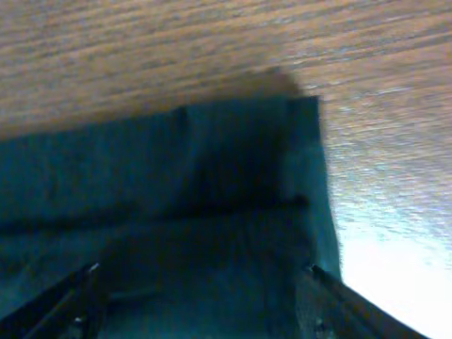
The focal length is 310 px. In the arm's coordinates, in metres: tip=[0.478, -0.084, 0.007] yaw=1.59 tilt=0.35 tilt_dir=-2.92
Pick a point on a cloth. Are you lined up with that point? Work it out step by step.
Cloth: at (20, 203)
Going straight down, the gripper lands at: (202, 267)
Gap right in the picture ≈ -0.067 m
Gap up in the picture ≈ 0.021 m
Picture right, in the arm's axes = (cos(yaw), sin(yaw)) = (cos(1.59), sin(1.59)) = (-0.019, 1.000)
Picture up, in the arm's axes = (-sin(yaw), cos(yaw)) = (-1.000, -0.019)
Move = gap right × picture right + gap up × picture up = -0.067 × (-0.019, 1.000) + 0.021 × (-1.000, -0.019) = (-0.020, -0.067) m
Target = tip + move = (0.478, -0.084) + (-0.020, -0.067) = (0.458, -0.151) m
Distance to move = √((-0.020)² + (-0.067)²) = 0.070 m
Lined up (within 0.02 m)? 0.070 ≥ 0.02, so no
